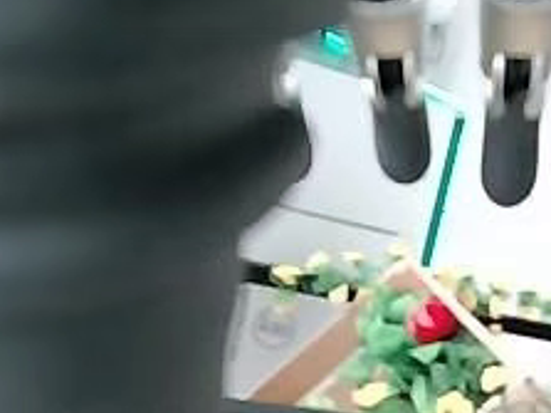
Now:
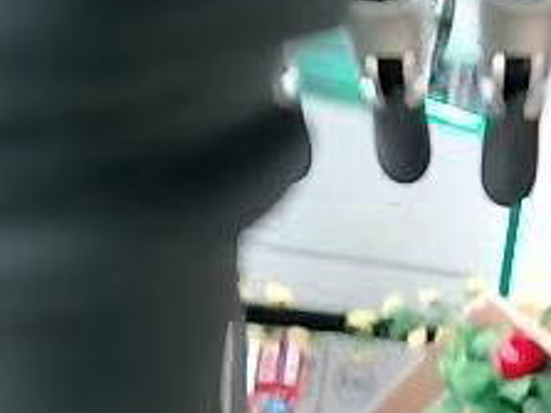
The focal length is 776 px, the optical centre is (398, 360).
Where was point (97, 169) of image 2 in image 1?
on the gripper
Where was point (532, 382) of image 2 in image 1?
[441, 348]
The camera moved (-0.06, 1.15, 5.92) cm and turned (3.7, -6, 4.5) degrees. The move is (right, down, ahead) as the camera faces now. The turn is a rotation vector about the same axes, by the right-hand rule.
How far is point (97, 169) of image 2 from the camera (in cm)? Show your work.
In image 1: it moves with the camera, so can't triangulate
Depth by eye ≈ 5.6 cm
